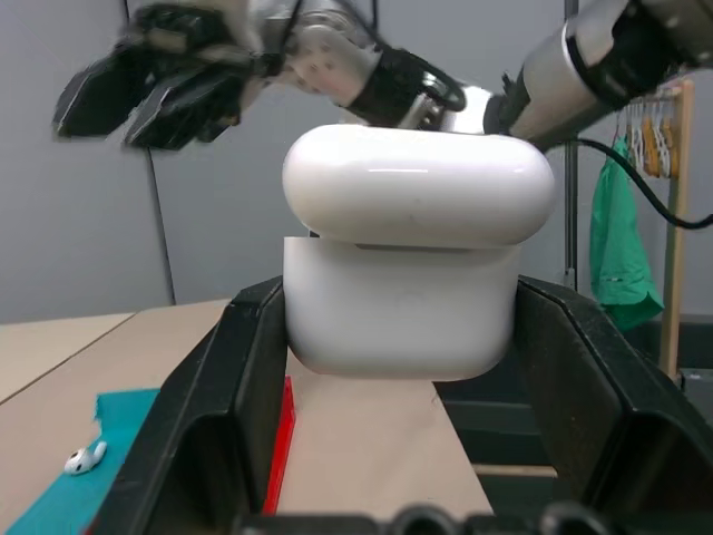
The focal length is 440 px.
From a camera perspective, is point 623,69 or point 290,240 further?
point 623,69

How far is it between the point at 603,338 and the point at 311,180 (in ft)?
0.174

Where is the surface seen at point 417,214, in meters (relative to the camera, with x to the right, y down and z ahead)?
(0.011, -0.010, 0.076)

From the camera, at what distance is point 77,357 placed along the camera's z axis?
48.1 cm

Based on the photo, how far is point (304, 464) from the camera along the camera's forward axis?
26.2cm

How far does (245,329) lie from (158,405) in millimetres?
18

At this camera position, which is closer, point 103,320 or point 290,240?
point 290,240

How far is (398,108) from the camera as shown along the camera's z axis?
1.085ft

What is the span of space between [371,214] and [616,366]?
0.044 m

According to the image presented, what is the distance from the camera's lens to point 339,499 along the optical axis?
230 millimetres

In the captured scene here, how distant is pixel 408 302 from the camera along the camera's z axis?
8.8 cm

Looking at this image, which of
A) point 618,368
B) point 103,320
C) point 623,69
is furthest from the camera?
point 103,320

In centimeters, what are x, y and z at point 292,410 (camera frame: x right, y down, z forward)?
(-4.6, 10.2, 31.8)

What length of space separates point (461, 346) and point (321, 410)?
0.256 meters

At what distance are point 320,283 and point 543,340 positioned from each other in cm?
4.3

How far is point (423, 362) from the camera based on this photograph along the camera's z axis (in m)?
0.088

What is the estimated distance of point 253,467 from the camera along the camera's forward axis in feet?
0.216

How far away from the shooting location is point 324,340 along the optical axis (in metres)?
0.087

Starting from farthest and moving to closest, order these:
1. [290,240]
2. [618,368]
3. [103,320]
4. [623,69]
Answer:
[103,320] > [623,69] > [290,240] > [618,368]

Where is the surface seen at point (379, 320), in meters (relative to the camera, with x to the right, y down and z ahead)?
(0.005, 0.010, 0.088)

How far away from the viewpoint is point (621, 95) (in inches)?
10.43

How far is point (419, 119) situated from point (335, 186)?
11.22 inches

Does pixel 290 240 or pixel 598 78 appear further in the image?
pixel 598 78
